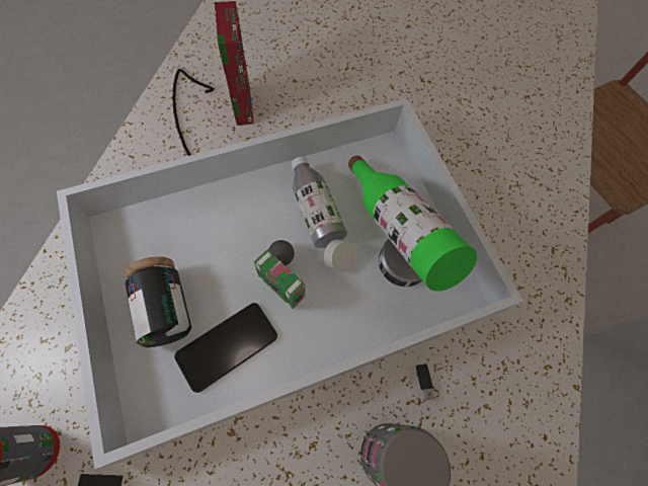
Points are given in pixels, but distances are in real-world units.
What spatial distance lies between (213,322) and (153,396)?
0.130 metres

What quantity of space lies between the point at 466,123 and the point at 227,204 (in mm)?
498

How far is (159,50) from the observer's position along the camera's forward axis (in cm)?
202.8

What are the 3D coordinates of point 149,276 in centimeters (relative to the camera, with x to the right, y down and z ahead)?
(-24.7, 4.8, 56.0)

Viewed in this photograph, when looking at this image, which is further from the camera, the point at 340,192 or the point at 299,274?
the point at 340,192

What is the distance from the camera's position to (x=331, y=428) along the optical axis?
1.856ft

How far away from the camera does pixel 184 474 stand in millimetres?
535

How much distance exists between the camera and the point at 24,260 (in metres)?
1.557

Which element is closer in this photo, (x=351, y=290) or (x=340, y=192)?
(x=351, y=290)

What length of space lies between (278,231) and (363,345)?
23.7cm

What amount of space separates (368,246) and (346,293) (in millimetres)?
91

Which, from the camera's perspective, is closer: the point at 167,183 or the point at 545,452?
the point at 545,452

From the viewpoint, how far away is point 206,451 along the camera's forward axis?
547 mm

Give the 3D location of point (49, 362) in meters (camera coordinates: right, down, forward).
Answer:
(-0.404, 0.176, 0.582)

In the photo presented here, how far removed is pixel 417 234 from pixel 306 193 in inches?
8.26

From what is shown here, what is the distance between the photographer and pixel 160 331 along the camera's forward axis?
53.4 centimetres

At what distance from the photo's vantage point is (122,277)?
634mm

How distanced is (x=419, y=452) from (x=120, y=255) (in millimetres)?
530

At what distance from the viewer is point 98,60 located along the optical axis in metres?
1.981

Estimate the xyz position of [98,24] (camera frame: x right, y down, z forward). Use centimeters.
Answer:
(-118.1, -114.4, 207.7)

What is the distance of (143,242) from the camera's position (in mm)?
660
